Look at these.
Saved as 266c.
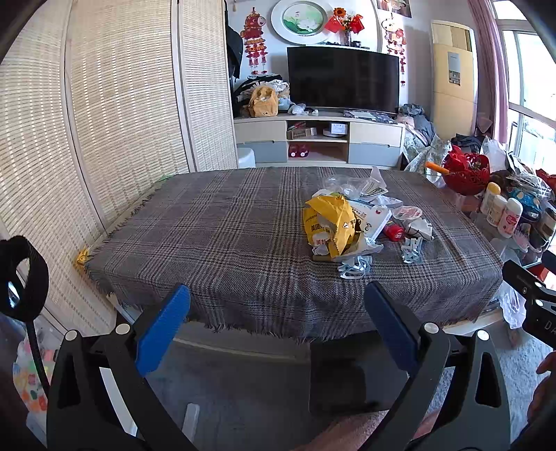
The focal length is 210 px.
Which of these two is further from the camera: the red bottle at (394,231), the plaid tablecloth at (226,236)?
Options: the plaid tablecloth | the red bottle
the plaid tablecloth
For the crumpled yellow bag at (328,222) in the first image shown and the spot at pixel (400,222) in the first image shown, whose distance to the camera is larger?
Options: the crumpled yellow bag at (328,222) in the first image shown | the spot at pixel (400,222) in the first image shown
the spot at pixel (400,222) in the first image shown
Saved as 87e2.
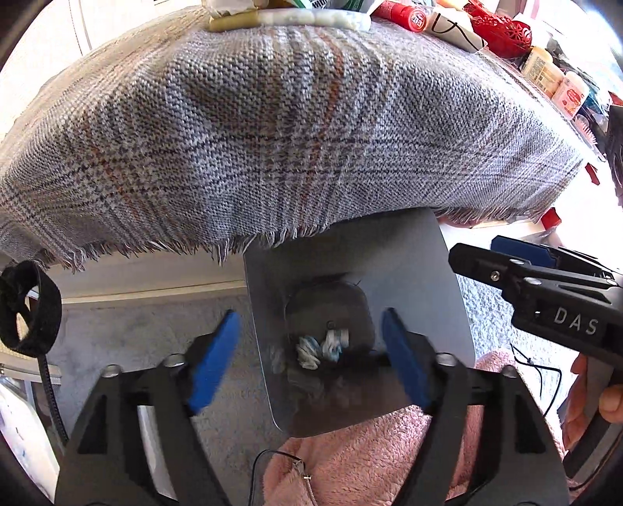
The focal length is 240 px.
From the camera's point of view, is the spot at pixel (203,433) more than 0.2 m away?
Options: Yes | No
Yes
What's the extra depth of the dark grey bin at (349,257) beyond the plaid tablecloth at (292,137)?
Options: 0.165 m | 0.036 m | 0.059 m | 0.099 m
0.099 m
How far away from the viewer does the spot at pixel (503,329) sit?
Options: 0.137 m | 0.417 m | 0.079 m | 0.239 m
0.417 m
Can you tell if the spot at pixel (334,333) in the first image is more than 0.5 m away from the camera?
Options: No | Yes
No
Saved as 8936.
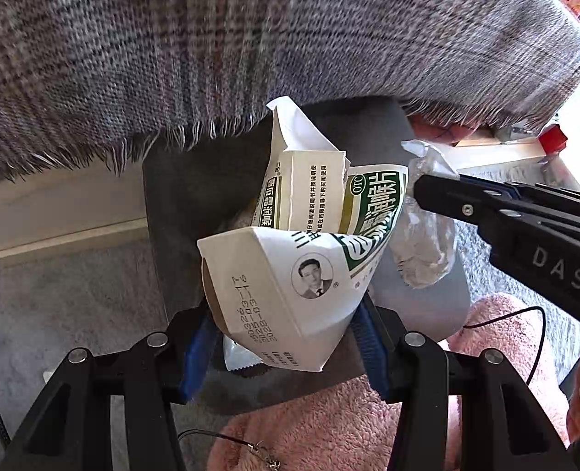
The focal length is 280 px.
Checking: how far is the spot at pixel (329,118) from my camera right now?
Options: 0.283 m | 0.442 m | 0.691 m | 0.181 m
0.181 m
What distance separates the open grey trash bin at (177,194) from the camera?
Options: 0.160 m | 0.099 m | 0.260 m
0.160 m
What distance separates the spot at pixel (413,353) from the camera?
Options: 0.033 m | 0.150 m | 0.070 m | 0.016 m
0.070 m
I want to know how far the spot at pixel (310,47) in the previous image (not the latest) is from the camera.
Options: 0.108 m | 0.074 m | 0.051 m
0.074 m
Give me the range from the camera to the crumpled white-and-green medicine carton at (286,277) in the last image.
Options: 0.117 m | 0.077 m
0.077 m
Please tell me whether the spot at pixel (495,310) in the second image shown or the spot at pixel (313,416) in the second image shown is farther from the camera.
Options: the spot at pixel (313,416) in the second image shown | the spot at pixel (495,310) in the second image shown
the spot at pixel (495,310) in the second image shown
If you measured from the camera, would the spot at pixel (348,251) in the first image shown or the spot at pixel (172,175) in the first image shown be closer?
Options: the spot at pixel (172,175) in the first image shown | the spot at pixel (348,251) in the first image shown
the spot at pixel (348,251) in the first image shown
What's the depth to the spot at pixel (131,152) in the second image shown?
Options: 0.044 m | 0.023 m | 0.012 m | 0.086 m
0.086 m
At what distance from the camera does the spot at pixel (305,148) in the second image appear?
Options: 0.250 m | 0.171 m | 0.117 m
0.117 m
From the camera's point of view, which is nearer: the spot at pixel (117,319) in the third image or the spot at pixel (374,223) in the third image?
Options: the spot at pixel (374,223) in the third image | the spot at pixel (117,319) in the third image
the spot at pixel (374,223) in the third image
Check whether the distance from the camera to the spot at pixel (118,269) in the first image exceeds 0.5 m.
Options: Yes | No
No
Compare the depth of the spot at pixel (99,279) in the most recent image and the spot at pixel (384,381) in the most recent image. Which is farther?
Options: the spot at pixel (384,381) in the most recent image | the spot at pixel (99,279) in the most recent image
the spot at pixel (99,279) in the most recent image
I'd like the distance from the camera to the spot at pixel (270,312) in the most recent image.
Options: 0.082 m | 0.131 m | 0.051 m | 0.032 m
0.082 m
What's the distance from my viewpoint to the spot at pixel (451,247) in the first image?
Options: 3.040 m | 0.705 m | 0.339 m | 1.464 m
0.339 m
